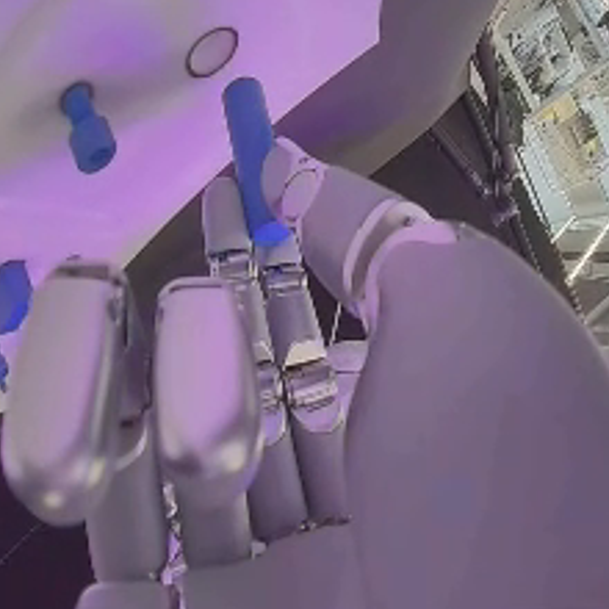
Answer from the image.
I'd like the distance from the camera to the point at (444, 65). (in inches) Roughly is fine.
~14 in
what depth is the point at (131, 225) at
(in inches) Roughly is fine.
~8 in
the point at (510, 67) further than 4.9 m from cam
no
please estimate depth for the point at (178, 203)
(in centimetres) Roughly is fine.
~23 cm
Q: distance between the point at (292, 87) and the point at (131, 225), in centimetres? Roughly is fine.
~11 cm
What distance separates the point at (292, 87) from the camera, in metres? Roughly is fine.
~0.20 m
